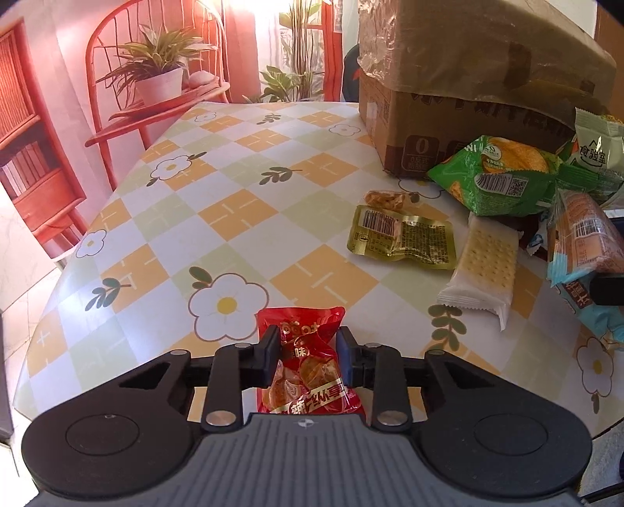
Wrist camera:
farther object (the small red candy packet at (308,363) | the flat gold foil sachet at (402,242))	The flat gold foil sachet
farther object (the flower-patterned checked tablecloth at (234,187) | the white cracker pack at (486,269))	The flower-patterned checked tablecloth
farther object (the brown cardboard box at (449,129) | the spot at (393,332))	The brown cardboard box at (449,129)
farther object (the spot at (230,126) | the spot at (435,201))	The spot at (230,126)
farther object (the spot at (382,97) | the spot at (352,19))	The spot at (352,19)
